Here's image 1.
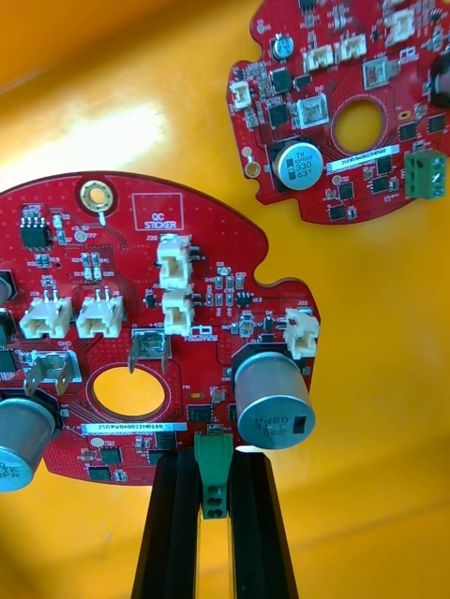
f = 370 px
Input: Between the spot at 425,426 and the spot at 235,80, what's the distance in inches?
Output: 7.2 inches
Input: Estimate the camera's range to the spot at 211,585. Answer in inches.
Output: 8.2 inches
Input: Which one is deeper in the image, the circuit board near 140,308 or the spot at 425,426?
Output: The spot at 425,426
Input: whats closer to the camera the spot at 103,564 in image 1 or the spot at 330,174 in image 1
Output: The spot at 330,174 in image 1
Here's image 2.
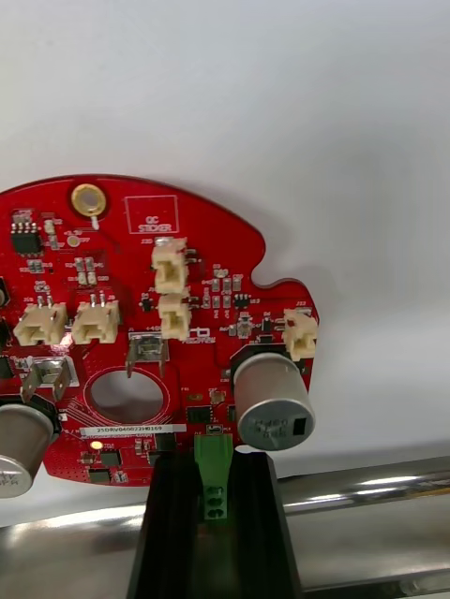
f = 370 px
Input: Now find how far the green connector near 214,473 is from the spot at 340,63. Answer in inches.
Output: 3.9 inches
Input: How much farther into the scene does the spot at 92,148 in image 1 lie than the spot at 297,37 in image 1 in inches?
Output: 0.9 inches
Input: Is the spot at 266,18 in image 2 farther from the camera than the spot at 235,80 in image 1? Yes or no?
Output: No
